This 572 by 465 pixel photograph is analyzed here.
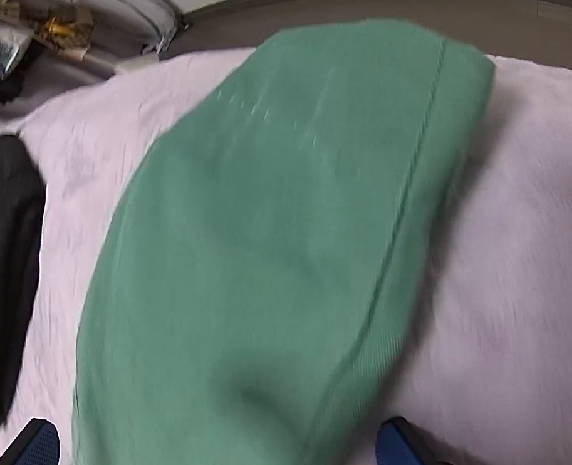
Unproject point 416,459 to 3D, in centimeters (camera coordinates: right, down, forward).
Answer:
(3.7, 5.5, 8.3)

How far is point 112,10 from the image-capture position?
1.34 meters

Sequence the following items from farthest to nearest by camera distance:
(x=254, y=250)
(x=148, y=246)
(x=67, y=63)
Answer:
1. (x=67, y=63)
2. (x=148, y=246)
3. (x=254, y=250)

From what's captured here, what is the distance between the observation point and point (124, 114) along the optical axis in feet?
0.79

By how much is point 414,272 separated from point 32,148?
465mm

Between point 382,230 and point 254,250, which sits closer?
point 382,230

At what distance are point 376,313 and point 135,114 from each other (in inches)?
7.95

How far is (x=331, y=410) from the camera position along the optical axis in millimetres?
108

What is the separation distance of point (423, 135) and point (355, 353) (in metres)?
0.07

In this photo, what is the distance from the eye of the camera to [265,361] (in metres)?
0.12

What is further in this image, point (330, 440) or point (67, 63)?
point (67, 63)

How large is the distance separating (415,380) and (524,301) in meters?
0.04

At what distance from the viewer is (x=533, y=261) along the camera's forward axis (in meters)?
0.10

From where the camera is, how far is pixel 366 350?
0.347 feet

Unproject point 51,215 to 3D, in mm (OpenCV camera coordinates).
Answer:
(-197, -23, 288)

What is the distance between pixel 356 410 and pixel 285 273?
0.05 m

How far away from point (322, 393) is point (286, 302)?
31 millimetres

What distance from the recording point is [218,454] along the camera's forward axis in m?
0.13

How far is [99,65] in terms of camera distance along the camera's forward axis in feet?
4.94

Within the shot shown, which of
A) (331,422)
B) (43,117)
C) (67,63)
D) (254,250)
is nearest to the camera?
(331,422)

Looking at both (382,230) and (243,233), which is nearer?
(382,230)

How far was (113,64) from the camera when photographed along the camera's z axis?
1.49 m

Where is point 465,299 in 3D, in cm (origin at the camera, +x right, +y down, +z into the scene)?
(5.5, 1.8, 10.8)
